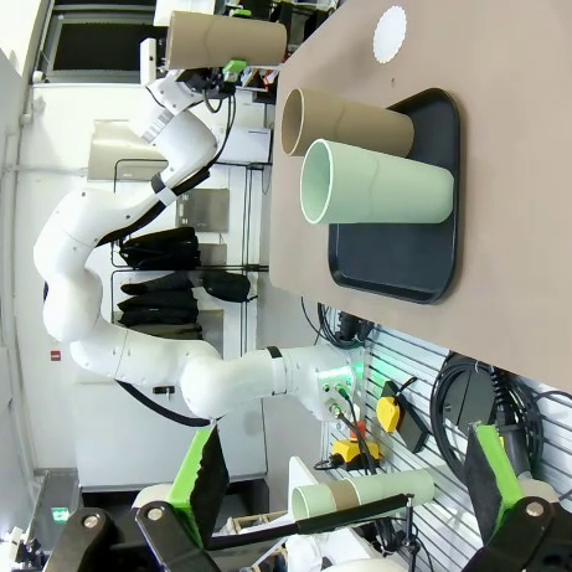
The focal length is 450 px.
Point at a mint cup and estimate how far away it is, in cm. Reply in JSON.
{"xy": [351, 185], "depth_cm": 41.9}
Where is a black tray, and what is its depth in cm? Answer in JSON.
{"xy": [403, 261], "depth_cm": 58.9}
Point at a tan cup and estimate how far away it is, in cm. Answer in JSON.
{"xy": [315, 114], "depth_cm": 48.1}
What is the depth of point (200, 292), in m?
4.250
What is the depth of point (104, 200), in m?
0.705
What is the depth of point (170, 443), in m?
4.147
